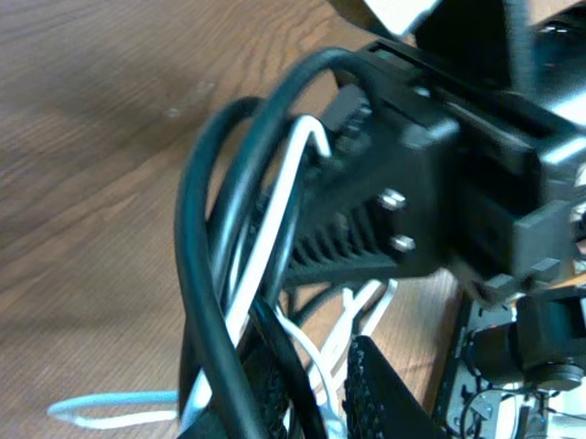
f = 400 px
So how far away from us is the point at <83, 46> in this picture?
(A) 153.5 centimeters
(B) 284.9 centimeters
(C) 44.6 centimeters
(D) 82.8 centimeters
C

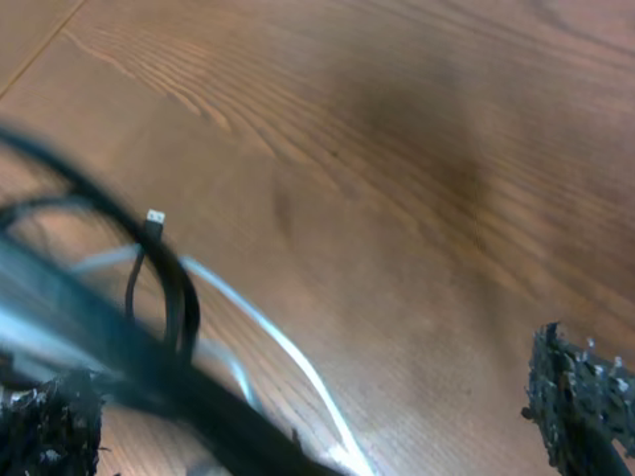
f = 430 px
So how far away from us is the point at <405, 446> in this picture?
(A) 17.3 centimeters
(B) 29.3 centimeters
B

